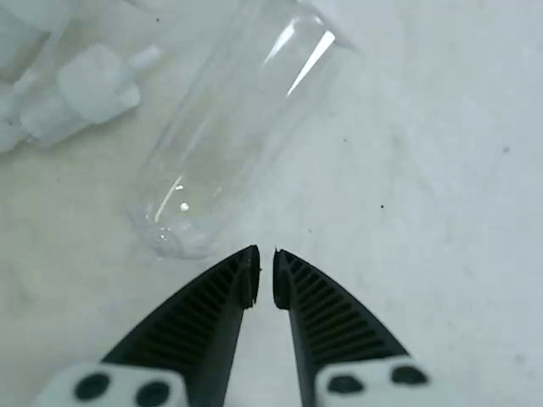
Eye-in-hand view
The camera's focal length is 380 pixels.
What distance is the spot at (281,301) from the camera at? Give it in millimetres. Approximately 123 mm.
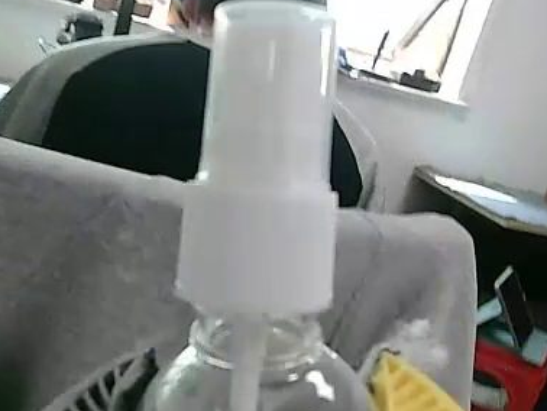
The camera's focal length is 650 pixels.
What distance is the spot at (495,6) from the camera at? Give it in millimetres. Approximately 2355 mm.
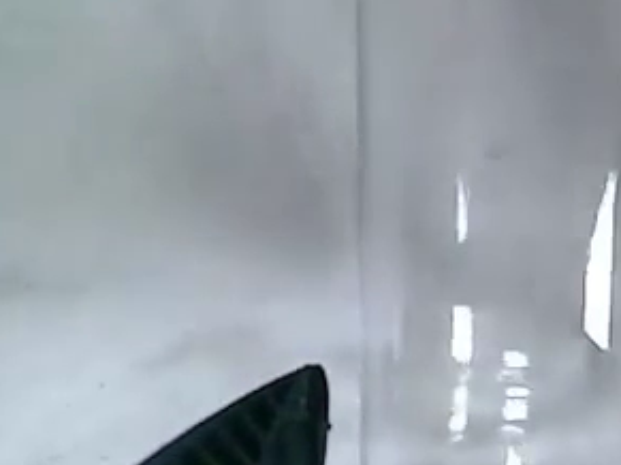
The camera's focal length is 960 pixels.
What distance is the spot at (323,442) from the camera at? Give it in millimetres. Approximately 130 mm.
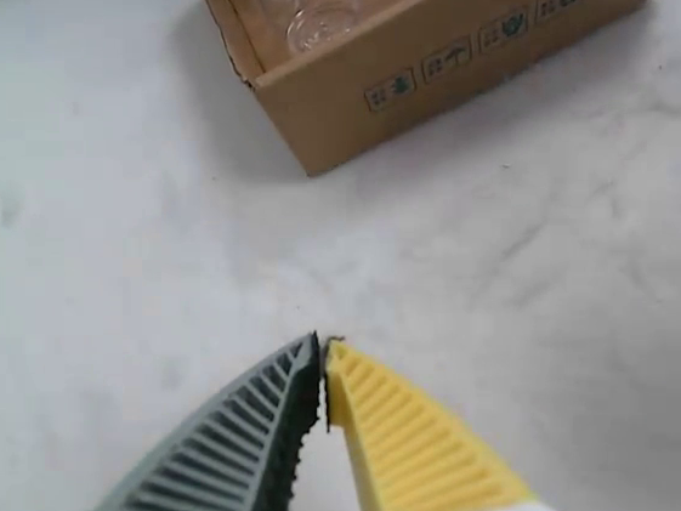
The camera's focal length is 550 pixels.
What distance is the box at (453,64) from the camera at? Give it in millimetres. Approximately 203 mm.
